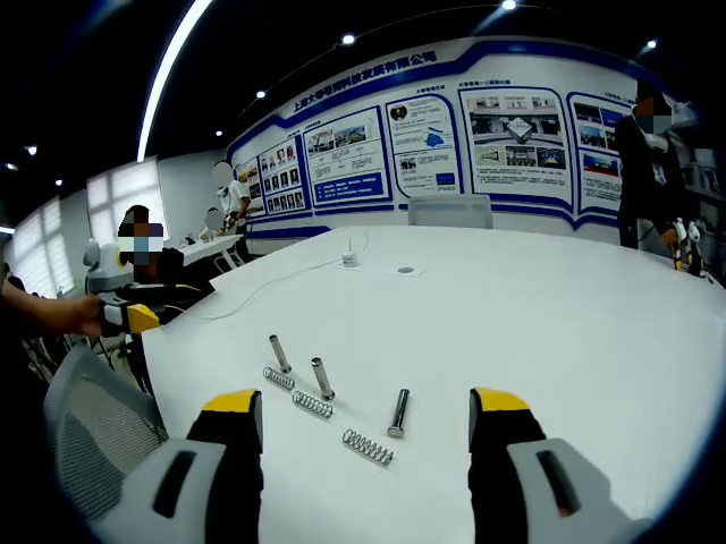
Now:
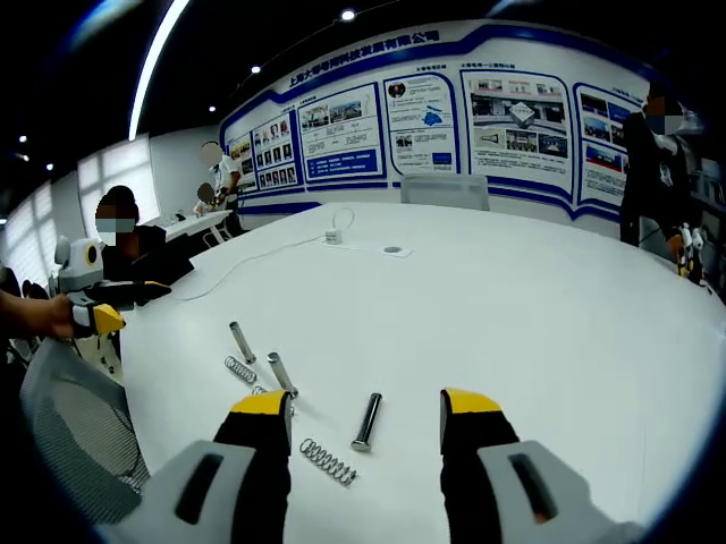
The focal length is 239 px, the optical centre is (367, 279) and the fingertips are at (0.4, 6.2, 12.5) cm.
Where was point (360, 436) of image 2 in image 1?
[393, 425]
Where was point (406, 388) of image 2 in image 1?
[432, 385]
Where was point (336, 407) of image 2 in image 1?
[370, 403]
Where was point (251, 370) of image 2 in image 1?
[289, 377]
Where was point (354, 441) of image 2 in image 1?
[390, 428]
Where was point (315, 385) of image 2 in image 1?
[350, 387]
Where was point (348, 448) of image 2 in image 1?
[384, 435]
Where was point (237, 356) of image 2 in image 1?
[274, 366]
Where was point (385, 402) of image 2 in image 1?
[412, 397]
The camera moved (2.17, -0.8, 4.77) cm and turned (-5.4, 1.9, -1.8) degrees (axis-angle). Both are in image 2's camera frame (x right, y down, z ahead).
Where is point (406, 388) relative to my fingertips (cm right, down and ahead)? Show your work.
Same point in image 1: (432, 385)
Lens distortion: too large to triangulate
Depth by eye ≈ 22.0 cm
Right of the camera ≈ 3.9 cm
Down from the camera ≈ 10.9 cm
Offset = (right, down, depth) - fingertips = (3.9, 10.9, 22.0) - (0.4, 6.2, 12.5) = (3.5, 4.7, 9.5) cm
Would closing now pinch that exact spot? no
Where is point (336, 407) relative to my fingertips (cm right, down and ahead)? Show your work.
Same point in image 1: (370, 403)
Lens distortion: noticeable, but triangulation still works here
With the camera's turn undone = (370, 403) rotated by (5.4, -1.9, 1.8) degrees = (359, 376)
Parallax in y = 376 - 407 = -31 px
Pixels from centre = 376 - 279 = 97 px
Depth = (focal length · move down - pixels from centre · move ahead) / parallax = (239 · (-0.8) - 97 · 4.77) / (-31) = (-191.2 - 462.69) / (-31) = -653.89 / (-31) = 21.1 cm
Right of the camera ≈ -3.1 cm
Down from the camera ≈ 12.6 cm
Offset = (right, down, depth) - fingertips = (-3.1, 12.6, 21.1) - (0.4, 6.2, 12.5) = (-3.5, 6.4, 8.6) cm
Would closing now pinch that exact spot? no
